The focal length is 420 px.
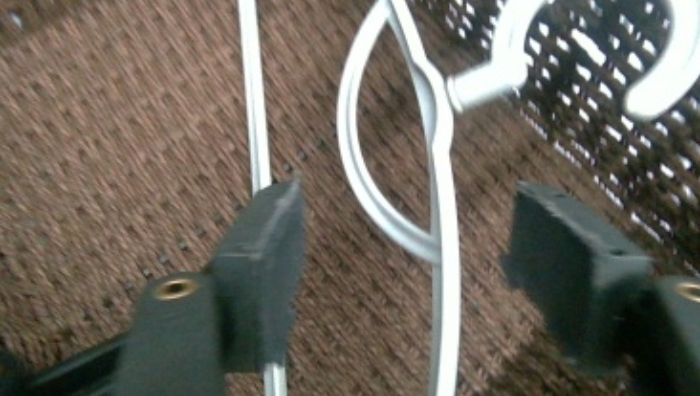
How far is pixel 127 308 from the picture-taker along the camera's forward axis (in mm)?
208

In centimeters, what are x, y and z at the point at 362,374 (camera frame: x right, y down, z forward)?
(0.6, 8.4, 20.0)

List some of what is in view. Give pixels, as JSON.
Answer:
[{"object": "white hanger", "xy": [440, 176]}]

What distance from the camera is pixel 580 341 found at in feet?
0.235

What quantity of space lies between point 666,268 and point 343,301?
0.164m

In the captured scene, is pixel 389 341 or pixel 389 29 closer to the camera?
pixel 389 341

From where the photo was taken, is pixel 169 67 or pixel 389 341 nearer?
pixel 389 341

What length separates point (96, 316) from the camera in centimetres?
20.7

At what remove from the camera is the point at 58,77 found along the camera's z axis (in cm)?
24.0

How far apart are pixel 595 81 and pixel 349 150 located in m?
0.122

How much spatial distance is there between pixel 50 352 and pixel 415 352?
0.561 feet

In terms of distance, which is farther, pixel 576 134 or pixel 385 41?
pixel 385 41

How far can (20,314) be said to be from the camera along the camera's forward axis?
0.203 meters

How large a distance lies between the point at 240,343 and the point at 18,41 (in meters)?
0.271

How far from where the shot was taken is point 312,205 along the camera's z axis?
8.64 inches

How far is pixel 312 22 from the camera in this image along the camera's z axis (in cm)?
24.5

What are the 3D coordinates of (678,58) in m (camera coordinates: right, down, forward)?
(0.104, -0.044, 0.124)

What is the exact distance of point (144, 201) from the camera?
0.221m
